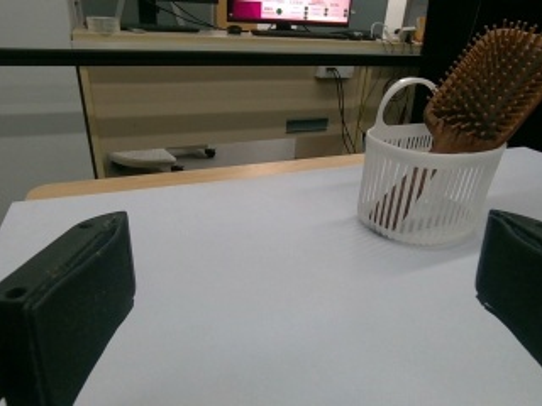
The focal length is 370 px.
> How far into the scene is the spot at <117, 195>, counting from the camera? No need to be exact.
Roughly 42 cm.
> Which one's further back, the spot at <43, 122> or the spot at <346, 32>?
The spot at <346, 32>.
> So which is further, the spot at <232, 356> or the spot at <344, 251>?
The spot at <344, 251>.
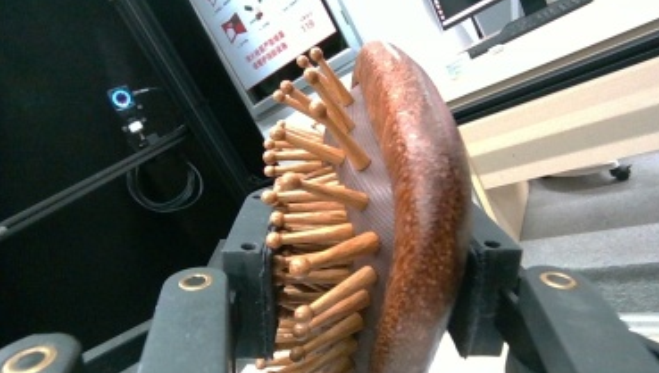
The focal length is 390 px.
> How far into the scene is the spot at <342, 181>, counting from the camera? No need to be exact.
Roughly 10 cm.
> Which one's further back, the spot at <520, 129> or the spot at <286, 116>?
The spot at <286, 116>.
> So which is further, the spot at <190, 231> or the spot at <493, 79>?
The spot at <190, 231>.
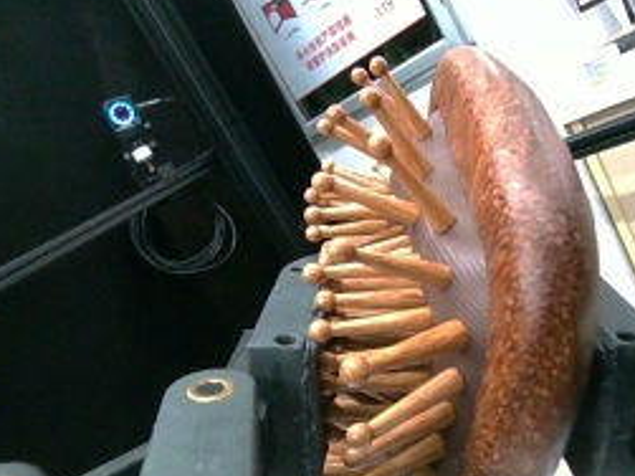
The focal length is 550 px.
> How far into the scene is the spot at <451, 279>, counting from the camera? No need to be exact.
Roughly 8 cm.
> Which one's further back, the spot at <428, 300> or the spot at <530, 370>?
The spot at <428, 300>.
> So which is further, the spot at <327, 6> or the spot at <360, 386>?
The spot at <327, 6>.
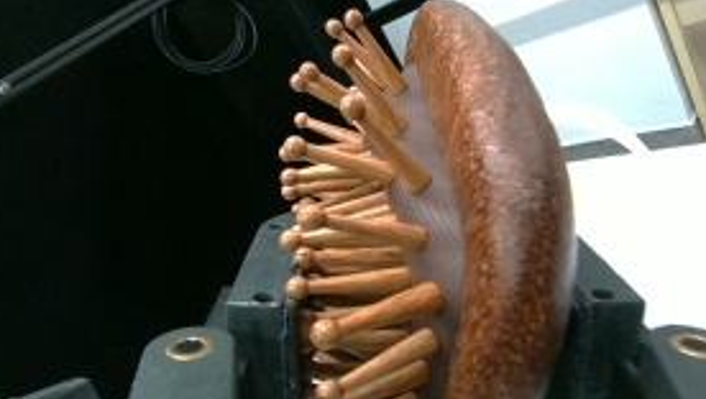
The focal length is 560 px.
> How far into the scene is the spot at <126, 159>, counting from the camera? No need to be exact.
Roughly 134 cm.
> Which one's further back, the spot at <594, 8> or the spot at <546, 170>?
The spot at <594, 8>.
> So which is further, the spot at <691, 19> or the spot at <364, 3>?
The spot at <364, 3>.
